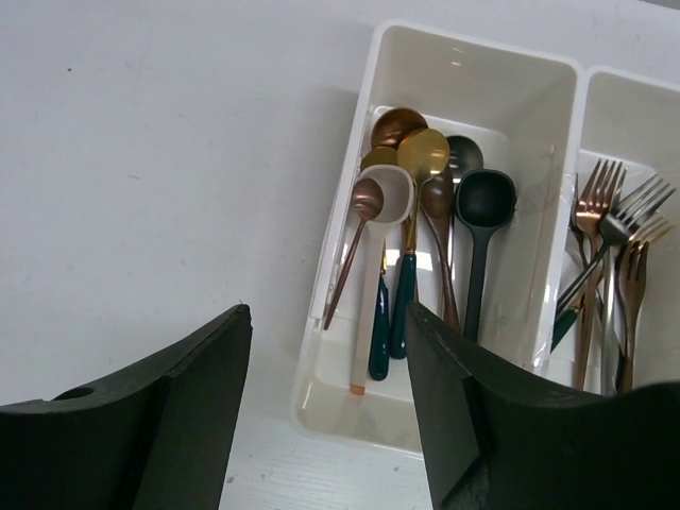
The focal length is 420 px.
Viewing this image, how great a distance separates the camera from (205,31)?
36.0 centimetres

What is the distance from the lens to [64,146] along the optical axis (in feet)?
1.118

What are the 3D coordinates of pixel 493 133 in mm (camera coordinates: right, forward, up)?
(130, 358, 107)

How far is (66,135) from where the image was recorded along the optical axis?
0.342 m

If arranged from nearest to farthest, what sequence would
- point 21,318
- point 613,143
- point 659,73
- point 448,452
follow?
1. point 448,452
2. point 21,318
3. point 613,143
4. point 659,73

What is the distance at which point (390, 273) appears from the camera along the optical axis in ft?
1.087

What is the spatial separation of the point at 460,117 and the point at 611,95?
10.8 cm

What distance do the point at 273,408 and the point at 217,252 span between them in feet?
0.432

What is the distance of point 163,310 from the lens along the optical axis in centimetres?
33.1

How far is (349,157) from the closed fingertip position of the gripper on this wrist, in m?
0.138

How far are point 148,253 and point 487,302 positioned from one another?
27.2 cm

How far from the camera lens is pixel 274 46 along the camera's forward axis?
1.191 feet

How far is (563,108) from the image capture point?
0.277m

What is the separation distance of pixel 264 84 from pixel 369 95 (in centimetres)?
13.3

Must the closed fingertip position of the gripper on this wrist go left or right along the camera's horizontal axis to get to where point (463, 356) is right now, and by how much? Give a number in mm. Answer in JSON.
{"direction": "right", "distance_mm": 32}

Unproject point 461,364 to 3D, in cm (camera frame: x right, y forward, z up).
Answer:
(2.5, 8.8, -2.2)

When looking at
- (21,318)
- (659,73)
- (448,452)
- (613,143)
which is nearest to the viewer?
(448,452)

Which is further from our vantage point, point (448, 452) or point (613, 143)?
point (613, 143)

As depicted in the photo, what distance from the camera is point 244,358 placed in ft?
0.450

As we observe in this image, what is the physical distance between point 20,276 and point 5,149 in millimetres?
106

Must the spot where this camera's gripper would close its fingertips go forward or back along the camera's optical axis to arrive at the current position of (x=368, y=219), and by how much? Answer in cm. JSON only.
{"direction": "forward", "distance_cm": 16.8}

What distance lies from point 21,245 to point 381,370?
30.0 centimetres

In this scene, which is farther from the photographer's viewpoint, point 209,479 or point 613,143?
point 613,143

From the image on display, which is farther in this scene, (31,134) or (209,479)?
(31,134)

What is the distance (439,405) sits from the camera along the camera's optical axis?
0.096m

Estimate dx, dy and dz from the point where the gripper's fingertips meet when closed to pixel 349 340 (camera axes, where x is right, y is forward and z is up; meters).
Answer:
(0.011, 0.185, -0.046)

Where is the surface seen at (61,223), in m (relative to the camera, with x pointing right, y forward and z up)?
(-0.225, 0.333, 0.028)
